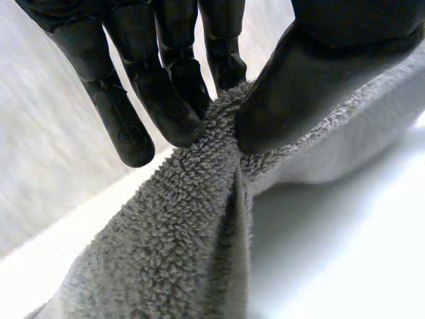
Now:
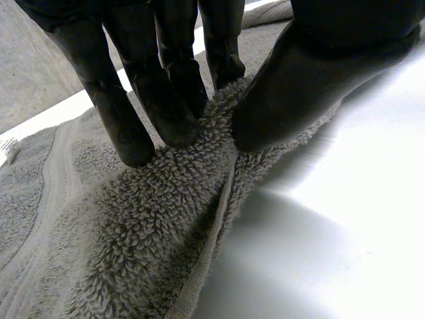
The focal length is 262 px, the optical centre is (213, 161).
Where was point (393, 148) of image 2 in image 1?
out of view
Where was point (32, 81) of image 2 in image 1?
[106, 173]
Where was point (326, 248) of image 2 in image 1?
out of view
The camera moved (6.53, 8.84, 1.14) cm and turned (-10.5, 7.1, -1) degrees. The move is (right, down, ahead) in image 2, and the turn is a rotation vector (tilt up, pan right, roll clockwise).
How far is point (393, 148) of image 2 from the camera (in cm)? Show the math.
Match in image 1: out of view, so can't triangulate
Estimated depth ≈ 17.1 cm
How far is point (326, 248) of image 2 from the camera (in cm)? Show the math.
Match in image 1: out of view, so can't triangulate
Estimated depth ≈ 13.4 cm
